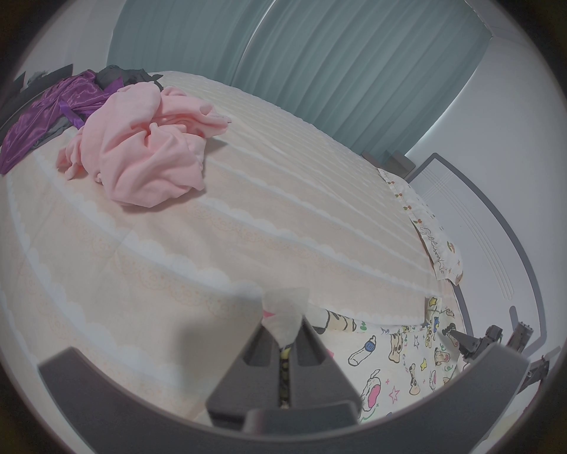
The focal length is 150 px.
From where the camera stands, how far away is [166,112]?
4.89 inches

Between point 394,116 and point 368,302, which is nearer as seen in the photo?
point 368,302

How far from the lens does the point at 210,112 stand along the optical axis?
16.7 cm

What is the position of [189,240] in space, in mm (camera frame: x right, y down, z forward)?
(-82, 11, 122)

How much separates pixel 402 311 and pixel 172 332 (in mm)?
305

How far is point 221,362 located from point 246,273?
71mm

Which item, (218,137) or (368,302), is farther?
(218,137)

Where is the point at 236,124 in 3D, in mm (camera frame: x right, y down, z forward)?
(-112, -251, 326)

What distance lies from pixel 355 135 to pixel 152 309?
1.564 meters

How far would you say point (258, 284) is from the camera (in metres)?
0.125

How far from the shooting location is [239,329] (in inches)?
3.73

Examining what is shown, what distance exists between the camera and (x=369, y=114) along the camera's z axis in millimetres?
994

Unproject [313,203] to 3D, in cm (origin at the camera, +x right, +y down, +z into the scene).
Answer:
(5.2, -3.9, 25.1)

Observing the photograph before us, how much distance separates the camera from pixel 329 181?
1.130 ft

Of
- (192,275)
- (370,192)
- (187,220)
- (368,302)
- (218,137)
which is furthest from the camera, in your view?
(370,192)

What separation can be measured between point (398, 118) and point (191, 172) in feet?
5.430

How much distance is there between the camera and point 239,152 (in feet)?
0.804

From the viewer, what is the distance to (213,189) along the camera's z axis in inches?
6.66

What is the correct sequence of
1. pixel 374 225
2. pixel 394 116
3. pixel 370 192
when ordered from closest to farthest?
pixel 374 225 < pixel 370 192 < pixel 394 116

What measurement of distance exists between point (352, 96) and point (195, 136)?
52.97 inches

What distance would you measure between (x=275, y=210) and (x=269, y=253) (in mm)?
67

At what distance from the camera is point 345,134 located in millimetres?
1155

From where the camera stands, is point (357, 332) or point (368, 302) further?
point (368, 302)
